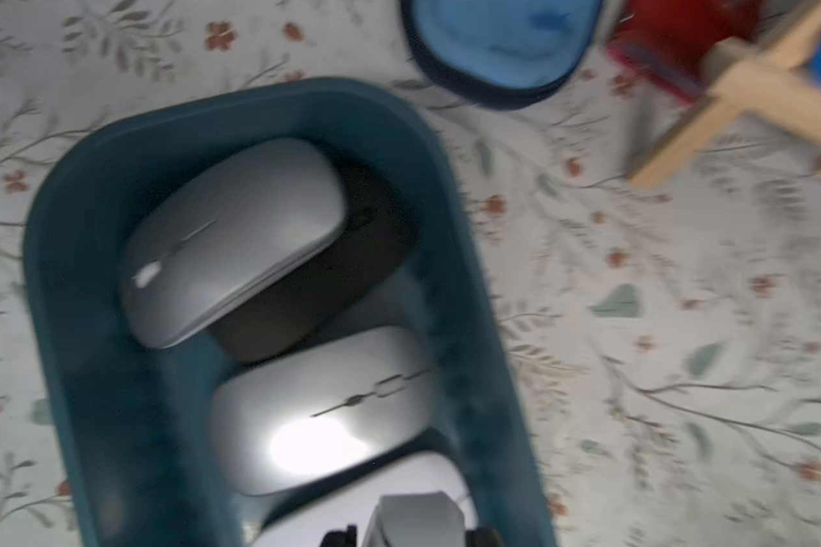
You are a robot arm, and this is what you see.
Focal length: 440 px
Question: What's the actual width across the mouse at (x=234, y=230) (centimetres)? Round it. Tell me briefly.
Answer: A gripper closing on the mouse at (x=234, y=230) needs an opening of about 6 centimetres.

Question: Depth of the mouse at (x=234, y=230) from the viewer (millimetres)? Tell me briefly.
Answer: From where the picture was taken, the mouse at (x=234, y=230) is about 177 millimetres away.

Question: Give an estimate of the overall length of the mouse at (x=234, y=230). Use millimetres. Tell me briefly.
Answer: The estimated length of the mouse at (x=234, y=230) is 108 millimetres.

